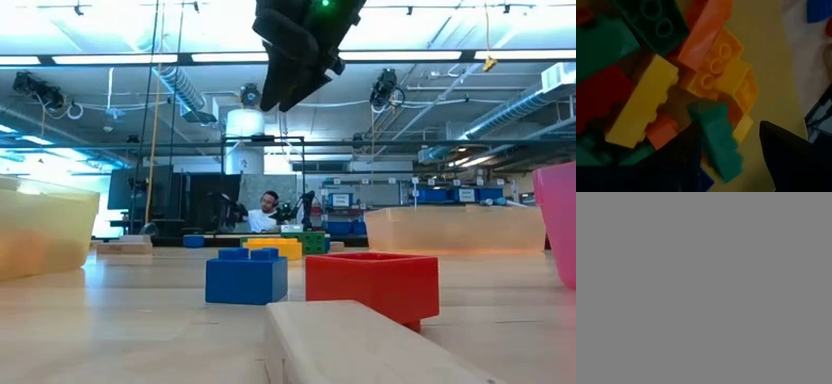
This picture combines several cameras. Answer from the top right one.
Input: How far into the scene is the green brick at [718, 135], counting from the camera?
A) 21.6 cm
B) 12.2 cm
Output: B
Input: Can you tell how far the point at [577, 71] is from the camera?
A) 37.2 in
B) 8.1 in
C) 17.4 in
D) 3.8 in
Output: D
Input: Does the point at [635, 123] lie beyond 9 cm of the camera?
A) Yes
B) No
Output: A
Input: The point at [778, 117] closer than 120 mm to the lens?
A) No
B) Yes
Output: A
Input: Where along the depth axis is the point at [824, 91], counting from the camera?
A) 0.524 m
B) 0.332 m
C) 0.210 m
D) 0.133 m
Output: B
